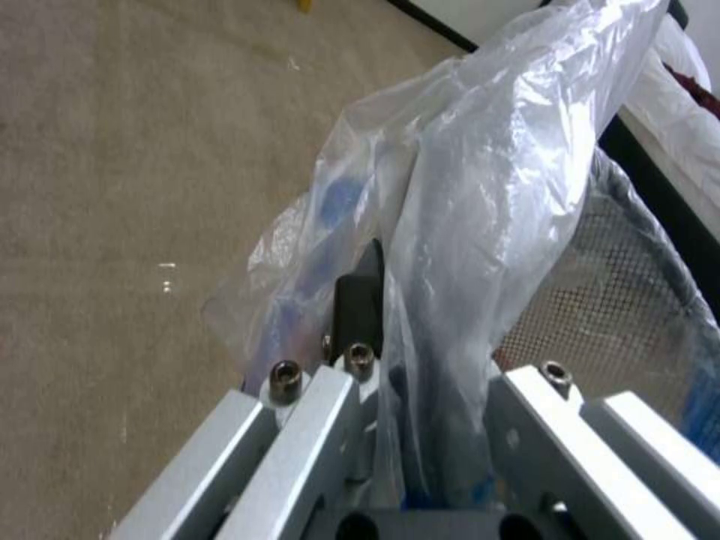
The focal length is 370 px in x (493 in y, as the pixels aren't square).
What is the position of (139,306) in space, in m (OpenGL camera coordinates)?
(-0.311, -0.042, -0.517)

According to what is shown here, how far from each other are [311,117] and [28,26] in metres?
0.566

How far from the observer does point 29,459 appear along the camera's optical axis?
1.268 feet

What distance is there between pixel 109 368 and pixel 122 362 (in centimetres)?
1.5

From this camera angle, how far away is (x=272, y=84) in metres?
0.956

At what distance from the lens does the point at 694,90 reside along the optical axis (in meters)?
1.864

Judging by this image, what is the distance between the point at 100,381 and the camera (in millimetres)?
450

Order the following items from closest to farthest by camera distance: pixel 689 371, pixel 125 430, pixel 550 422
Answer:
pixel 550 422
pixel 689 371
pixel 125 430

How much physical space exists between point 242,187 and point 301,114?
302 mm

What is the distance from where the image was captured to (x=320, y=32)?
1258 millimetres

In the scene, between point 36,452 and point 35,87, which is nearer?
point 36,452

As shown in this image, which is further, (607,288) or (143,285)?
(143,285)

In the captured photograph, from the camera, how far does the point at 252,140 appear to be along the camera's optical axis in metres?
0.808

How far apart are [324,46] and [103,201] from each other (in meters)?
0.861

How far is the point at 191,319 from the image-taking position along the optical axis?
1.799ft

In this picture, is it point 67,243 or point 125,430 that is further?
point 67,243

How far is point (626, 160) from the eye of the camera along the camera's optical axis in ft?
5.847

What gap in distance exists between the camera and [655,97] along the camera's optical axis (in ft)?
5.662

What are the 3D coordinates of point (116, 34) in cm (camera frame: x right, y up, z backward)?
(-50.1, 35.9, -74.9)

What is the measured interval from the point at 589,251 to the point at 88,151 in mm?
701

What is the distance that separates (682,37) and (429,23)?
1.424 m

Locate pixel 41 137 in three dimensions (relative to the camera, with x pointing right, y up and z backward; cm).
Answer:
(-49.0, 14.9, -56.0)

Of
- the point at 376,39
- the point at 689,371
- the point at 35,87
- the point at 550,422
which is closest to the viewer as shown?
the point at 550,422
